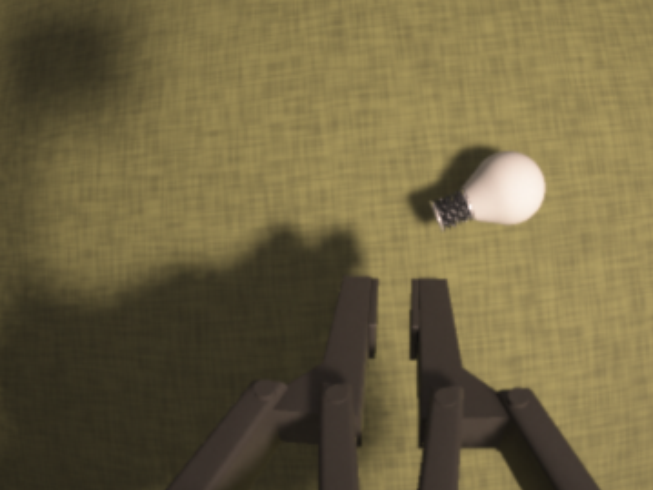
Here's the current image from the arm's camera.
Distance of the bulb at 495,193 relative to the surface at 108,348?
6.4 in

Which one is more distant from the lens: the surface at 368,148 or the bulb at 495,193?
the surface at 368,148

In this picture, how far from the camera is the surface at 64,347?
8.6 in

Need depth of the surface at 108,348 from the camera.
8.4 in

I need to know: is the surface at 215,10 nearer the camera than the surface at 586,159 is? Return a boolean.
false

